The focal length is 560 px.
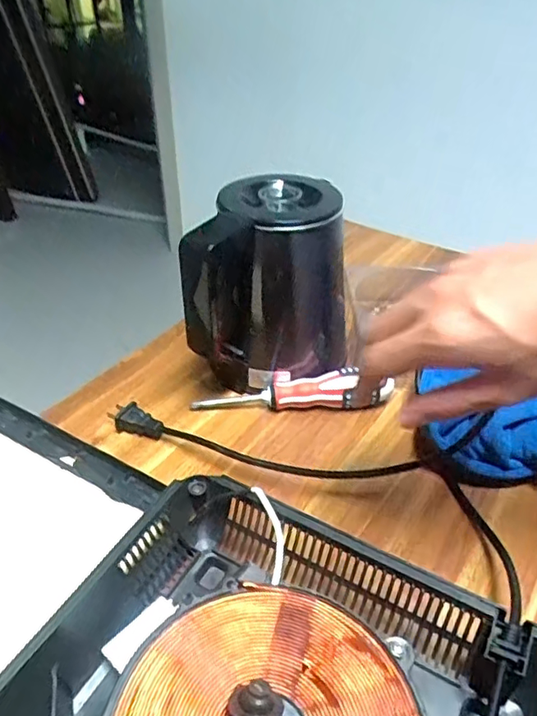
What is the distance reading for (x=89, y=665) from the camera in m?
0.33

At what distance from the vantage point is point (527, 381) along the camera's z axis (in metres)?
0.28

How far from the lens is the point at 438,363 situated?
0.961 ft

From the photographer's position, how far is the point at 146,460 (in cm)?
47.8

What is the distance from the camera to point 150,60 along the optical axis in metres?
2.28

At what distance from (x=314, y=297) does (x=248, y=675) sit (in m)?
0.35

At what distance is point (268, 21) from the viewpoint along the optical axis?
895 mm

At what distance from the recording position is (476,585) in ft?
1.27

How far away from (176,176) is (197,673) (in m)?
2.41

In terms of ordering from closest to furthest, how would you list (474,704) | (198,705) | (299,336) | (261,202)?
1. (198,705)
2. (474,704)
3. (261,202)
4. (299,336)

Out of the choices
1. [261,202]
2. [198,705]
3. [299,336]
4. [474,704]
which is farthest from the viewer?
[299,336]

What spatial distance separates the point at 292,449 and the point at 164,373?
6.71 inches

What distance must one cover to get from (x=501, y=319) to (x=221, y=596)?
0.713 feet

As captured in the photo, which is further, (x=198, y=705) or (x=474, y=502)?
(x=474, y=502)

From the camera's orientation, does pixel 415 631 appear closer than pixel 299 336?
Yes

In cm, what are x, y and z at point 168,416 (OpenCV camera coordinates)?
(-9.3, 5.5, 52.3)

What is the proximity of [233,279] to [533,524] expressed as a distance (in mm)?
318

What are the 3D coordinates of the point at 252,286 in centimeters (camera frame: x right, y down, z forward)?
(-1.5, -6.7, 52.3)

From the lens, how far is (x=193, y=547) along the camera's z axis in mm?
389

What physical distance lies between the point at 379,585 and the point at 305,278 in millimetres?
289

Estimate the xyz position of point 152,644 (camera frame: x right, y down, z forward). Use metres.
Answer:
(-0.063, 0.156, 0.304)

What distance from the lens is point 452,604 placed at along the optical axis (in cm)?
32.7

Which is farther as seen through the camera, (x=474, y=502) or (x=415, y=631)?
(x=474, y=502)
